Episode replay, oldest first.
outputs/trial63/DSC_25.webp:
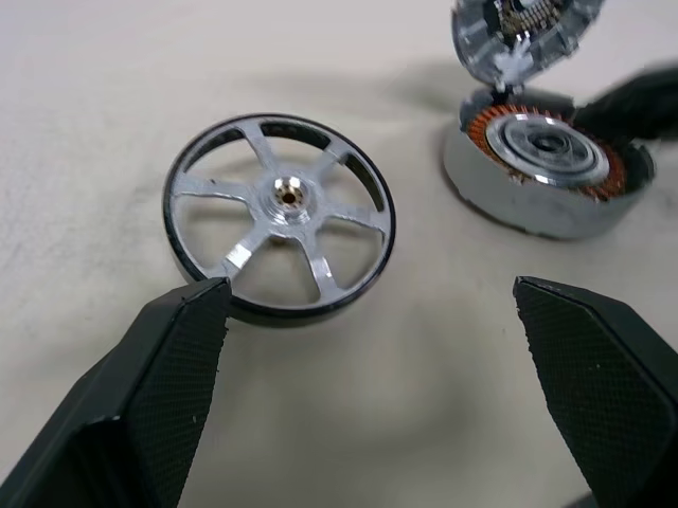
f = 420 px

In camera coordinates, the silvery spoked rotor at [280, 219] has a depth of 14.6 centimetres.
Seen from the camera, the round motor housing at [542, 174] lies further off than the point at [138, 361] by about 12.0 centimetres.
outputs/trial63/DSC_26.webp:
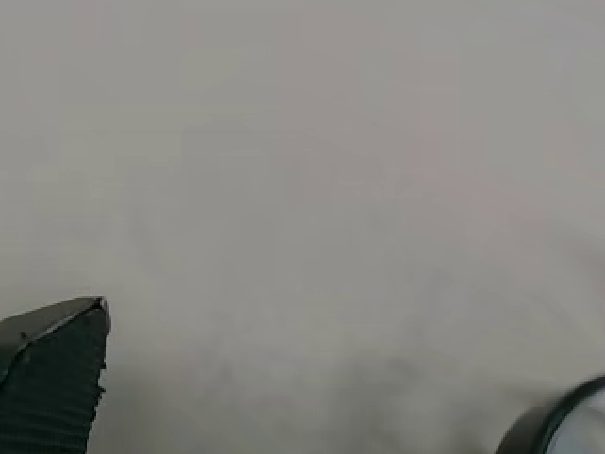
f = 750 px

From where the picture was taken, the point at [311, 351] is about 17.8 centimetres away.
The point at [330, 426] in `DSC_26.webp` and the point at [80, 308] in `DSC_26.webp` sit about 8.7 centimetres from each other.
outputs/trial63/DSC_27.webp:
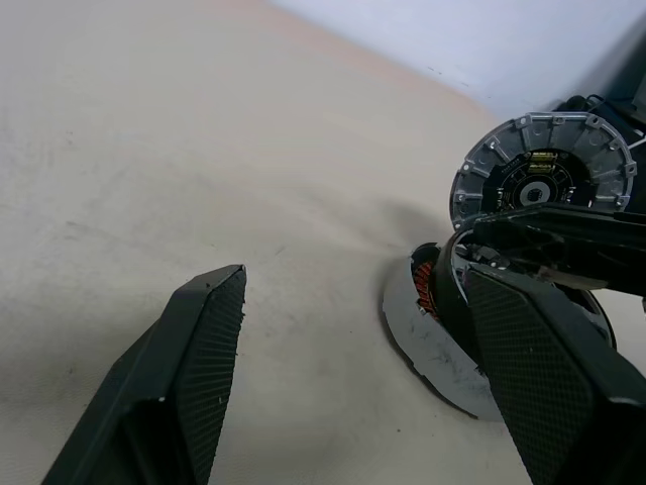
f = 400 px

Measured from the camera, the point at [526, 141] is 19.4 centimetres away.
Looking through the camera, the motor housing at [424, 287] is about 18.1 centimetres away.
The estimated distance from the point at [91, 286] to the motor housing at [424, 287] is 13.5 centimetres.
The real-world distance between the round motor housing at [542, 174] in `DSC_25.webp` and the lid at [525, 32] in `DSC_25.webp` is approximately 8.1 centimetres.
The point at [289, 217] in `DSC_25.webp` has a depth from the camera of 14.6 centimetres.
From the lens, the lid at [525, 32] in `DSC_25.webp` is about 20.7 centimetres away.
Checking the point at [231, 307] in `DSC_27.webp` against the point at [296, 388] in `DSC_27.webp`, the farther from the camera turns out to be the point at [296, 388] in `DSC_27.webp`.
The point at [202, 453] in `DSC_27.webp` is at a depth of 7.0 centimetres.
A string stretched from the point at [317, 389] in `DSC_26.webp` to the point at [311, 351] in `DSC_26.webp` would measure 1.0 centimetres.
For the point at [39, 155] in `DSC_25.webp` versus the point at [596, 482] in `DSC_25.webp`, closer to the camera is the point at [596, 482] in `DSC_25.webp`.
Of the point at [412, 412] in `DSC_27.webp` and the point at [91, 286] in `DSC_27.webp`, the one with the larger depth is the point at [412, 412] in `DSC_27.webp`.
